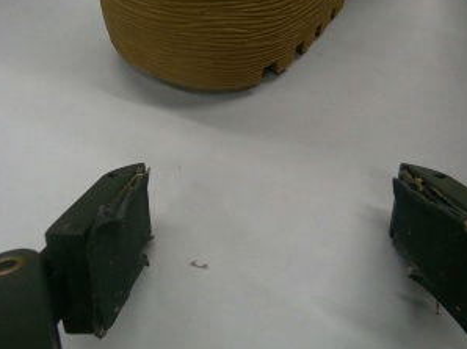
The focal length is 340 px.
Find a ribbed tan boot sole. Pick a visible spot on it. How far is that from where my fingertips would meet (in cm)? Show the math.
Where the fingertips would meet: pixel (267, 185), depth ≈ 11.2 cm
Ribbed tan boot sole: pixel (206, 30), depth ≈ 11.6 cm
Forward = object depth - fingertip depth = 11.6 - 11.2 = 0.4 cm
Right of the fingertips ≈ -2.1 cm
Down from the fingertips ≈ -5.2 cm
Straight-line distance = sqrt(forward^2 + right^2 + down^2) = sqrt(0.4^2 + (-2.1)^2 + (-5.2)^2) = 5.6 cm
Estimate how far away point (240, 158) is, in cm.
12.2
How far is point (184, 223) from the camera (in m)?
0.108
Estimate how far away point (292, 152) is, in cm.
12.4
